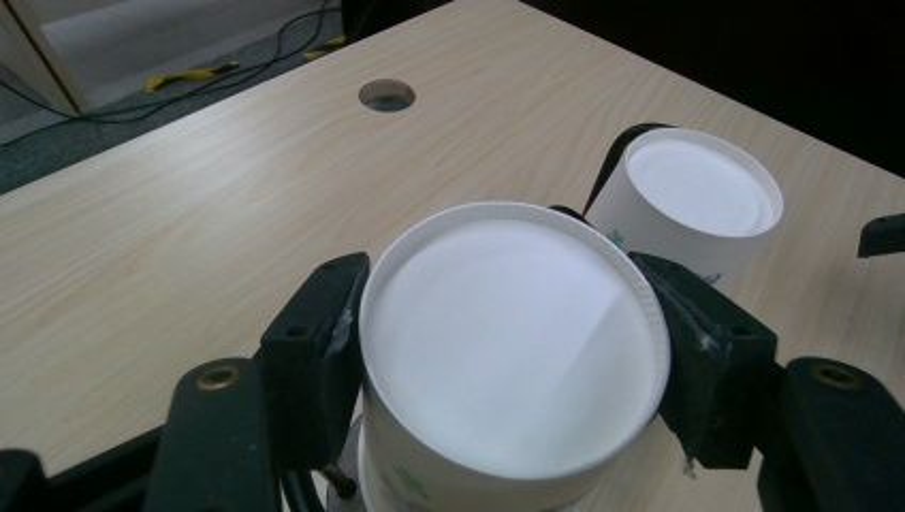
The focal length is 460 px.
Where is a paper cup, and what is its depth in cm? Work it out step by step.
Location: (686, 208)
Endpoints: (620, 161), (756, 245)
Apparent span = √((756 − 620)² + (245 − 161)²) = 160 px
Actual span ≈ 5.0 cm
Depth = focal length × actual span ÷ apparent span = 460 × 5.0 ÷ 160 = 14.4 cm
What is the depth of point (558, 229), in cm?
9.5
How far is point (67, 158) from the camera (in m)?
1.190
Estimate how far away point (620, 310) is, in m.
0.085
